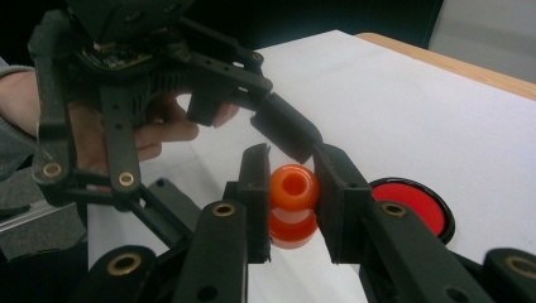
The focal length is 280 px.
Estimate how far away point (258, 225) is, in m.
0.075
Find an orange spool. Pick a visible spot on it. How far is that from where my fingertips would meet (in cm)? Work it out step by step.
Where the fingertips would meet: pixel (289, 167), depth ≈ 11.2 cm
Orange spool: pixel (295, 187), depth ≈ 9.5 cm
Ahead = object depth - fingertip depth = 9.5 - 11.2 = -1.7 cm
Right of the fingertips ≈ 0.1 cm
Down from the fingertips ≈ 0.6 cm
Distance = sqrt(ahead^2 + right^2 + down^2) = sqrt((-1.7)^2 + 0.1^2 + 0.6^2) = 1.8 cm
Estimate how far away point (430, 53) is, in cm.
50.9
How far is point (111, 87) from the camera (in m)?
0.115
